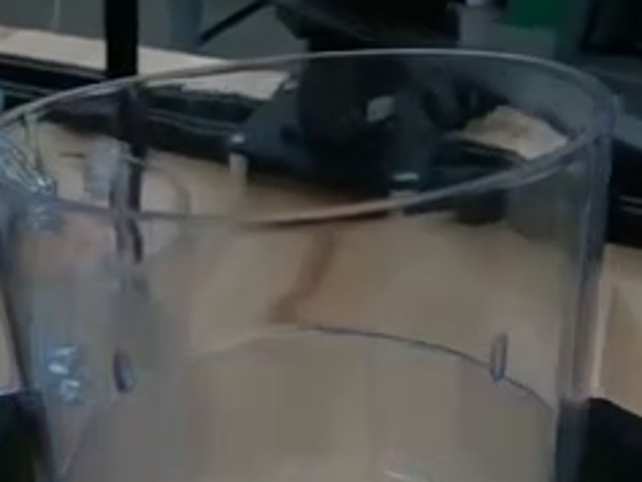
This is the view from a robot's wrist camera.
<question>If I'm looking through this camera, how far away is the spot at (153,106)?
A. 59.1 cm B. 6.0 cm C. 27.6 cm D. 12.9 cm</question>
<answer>D. 12.9 cm</answer>
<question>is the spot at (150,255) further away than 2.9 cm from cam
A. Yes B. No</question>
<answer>A. Yes</answer>
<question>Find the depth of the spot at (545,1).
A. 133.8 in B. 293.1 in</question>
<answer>A. 133.8 in</answer>
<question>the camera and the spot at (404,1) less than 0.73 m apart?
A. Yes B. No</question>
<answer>A. Yes</answer>
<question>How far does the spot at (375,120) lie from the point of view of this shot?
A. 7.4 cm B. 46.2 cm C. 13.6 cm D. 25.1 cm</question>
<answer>C. 13.6 cm</answer>
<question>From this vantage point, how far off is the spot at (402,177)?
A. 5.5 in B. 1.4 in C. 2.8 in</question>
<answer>A. 5.5 in</answer>
